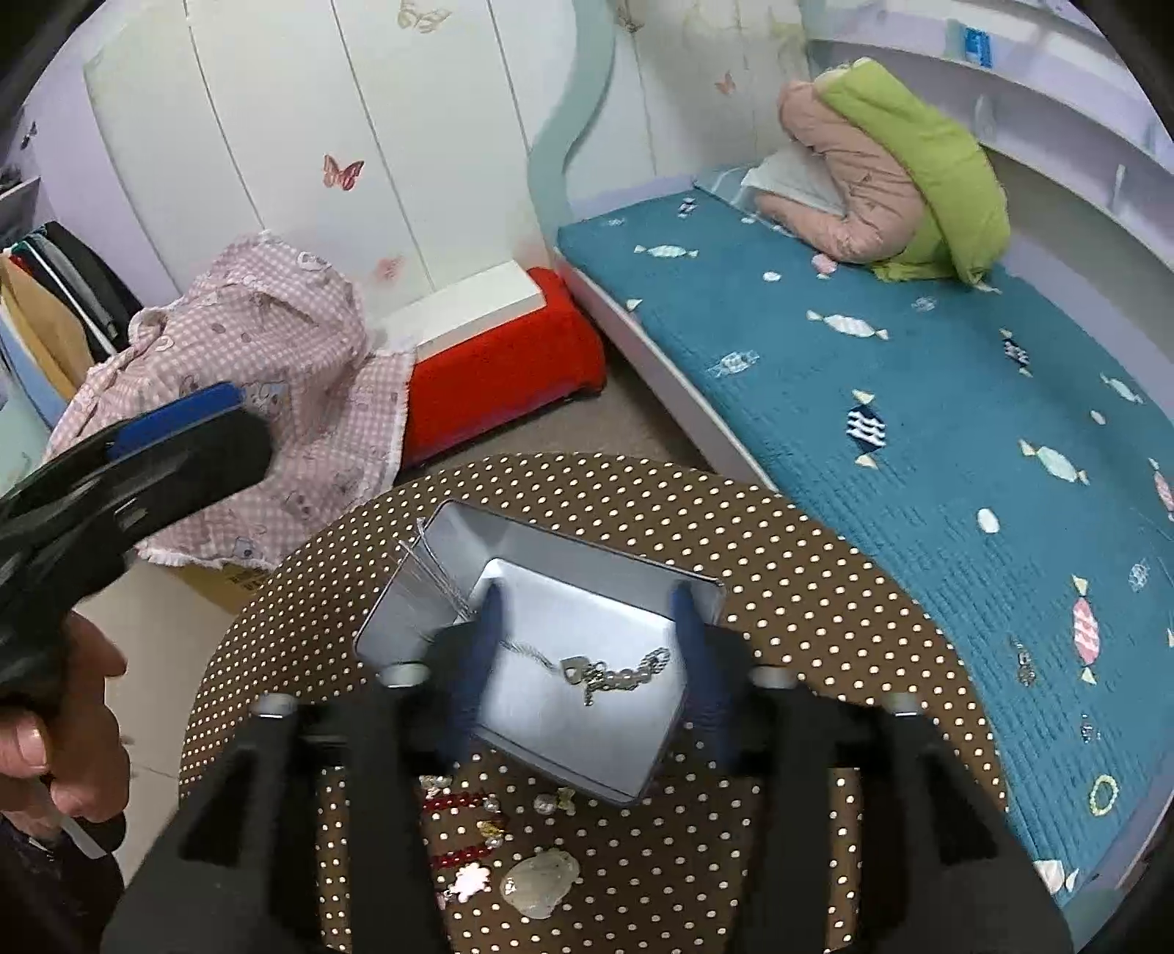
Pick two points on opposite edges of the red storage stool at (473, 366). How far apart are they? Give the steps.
Real size ≈ 51.1 cm
Opposite edges: (409, 392), (588, 321)
Size in the image = √((588 - 409)² + (392 - 321)²) = 193 px
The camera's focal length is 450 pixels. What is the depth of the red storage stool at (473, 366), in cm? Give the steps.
Depth = focal length × real size / size in the image = 450 × 51.1 / 193 = 119.1 cm
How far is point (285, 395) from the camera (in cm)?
76.6
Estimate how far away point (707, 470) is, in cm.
112.9
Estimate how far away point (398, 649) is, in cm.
18.6
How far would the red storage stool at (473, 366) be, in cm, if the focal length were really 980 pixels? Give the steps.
Depth = focal length × real size / size in the image = 980 × 51.1 / 193 = 259.5 cm
